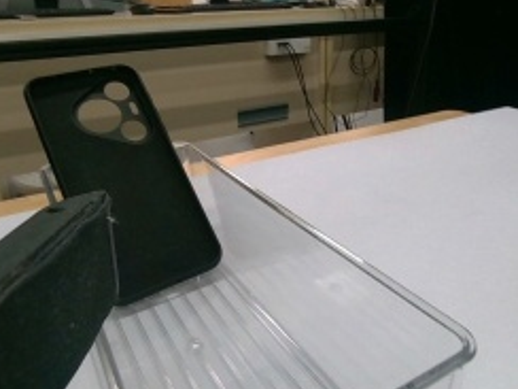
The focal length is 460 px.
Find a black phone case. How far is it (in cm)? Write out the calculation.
Location: (113, 154)
Endpoints: (83, 192), (173, 150)
Apparent size = sqrt((173 - 83)^2 + (192 - 150)^2) = 99 px
Actual size: about 6.6 cm
Depth = focal length * actual size / apparent size = 460 * 6.6 / 99 = 30.7 cm
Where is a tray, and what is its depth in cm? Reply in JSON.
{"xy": [285, 345], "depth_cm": 24.1}
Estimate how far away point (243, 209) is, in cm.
26.8
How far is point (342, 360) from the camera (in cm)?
20.5
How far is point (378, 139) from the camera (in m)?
0.573
